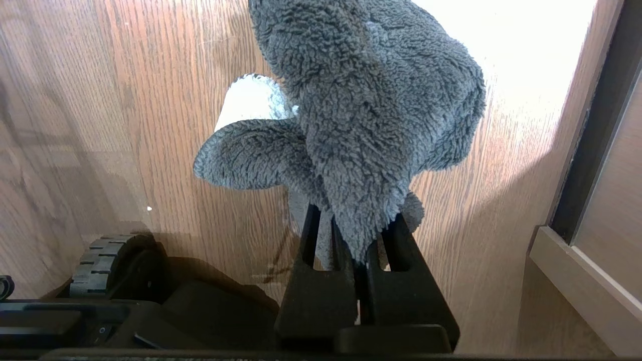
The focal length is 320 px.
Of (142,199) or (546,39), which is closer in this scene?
(546,39)

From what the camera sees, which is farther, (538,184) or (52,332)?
(538,184)

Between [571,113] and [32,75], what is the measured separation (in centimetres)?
72.9

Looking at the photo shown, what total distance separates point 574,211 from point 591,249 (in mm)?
56

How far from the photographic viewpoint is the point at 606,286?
0.38 metres

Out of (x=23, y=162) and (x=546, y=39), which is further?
(x=23, y=162)

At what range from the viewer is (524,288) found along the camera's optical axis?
553mm

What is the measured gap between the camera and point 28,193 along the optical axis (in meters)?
0.50

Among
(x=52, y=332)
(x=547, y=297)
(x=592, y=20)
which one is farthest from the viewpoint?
(x=547, y=297)

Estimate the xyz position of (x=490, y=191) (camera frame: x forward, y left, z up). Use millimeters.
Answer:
(477, -259, -21)

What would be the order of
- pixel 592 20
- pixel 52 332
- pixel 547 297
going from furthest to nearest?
1. pixel 547 297
2. pixel 592 20
3. pixel 52 332

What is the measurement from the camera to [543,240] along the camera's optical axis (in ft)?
1.60

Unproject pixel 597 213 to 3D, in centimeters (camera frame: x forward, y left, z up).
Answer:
(40.1, -35.7, -4.6)

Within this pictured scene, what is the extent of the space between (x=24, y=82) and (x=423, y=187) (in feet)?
1.88

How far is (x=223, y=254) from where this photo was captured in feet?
1.75

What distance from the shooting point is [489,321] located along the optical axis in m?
0.59

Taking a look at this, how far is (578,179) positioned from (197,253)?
0.58 metres

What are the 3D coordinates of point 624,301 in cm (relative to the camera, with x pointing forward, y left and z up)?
(35.2, -34.5, -14.0)

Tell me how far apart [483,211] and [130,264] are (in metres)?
0.53

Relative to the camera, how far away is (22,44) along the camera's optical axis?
0.42m

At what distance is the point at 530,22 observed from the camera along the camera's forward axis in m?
0.39

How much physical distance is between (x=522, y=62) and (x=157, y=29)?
0.46 m

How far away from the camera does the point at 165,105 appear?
440mm
